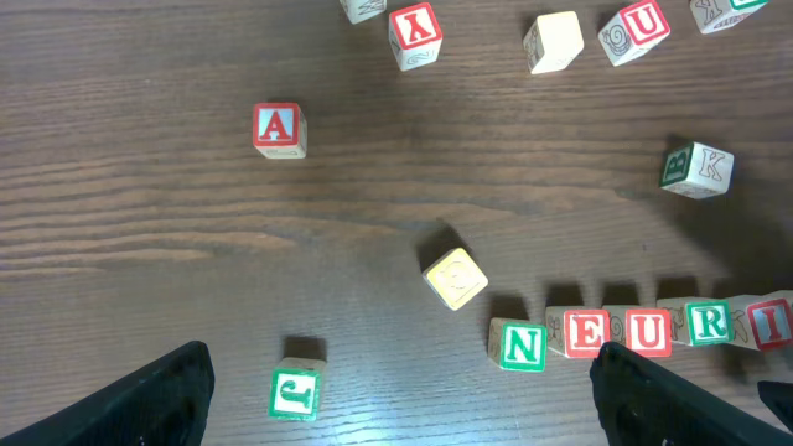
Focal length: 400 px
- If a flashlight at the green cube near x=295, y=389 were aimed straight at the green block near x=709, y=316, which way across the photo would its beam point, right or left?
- right
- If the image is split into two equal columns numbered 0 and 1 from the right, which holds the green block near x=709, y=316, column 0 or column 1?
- column 0
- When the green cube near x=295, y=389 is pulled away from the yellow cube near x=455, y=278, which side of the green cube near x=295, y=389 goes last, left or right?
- right
